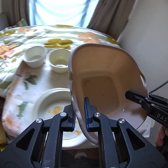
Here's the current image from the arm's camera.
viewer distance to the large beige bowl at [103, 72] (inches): 6.5
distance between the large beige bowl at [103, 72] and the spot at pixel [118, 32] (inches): 53.1
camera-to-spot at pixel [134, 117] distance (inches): 4.9
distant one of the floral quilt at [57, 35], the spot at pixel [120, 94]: floral quilt at [57, 35]
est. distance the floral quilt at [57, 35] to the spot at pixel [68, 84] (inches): 30.0
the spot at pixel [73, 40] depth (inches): 29.9
